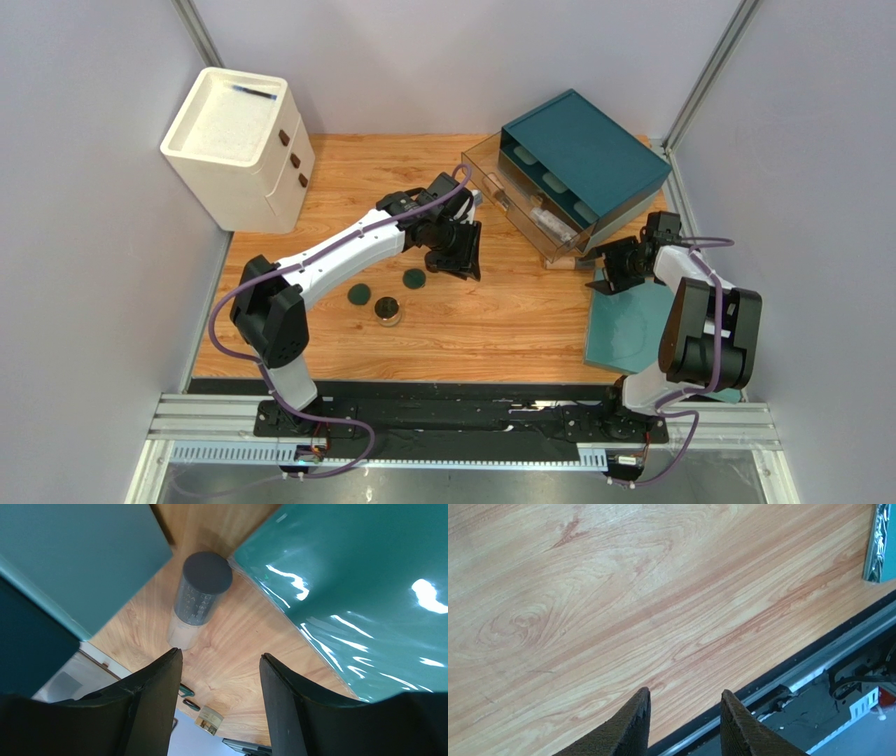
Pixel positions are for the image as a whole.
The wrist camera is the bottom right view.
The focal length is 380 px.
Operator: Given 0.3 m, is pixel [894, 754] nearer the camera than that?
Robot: Nope.
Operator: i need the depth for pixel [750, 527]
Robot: 0.30 m.
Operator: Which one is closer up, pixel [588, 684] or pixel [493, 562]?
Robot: Pixel [493, 562].
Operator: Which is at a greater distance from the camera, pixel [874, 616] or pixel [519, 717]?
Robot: Pixel [874, 616].
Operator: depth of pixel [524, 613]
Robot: 0.25 m.
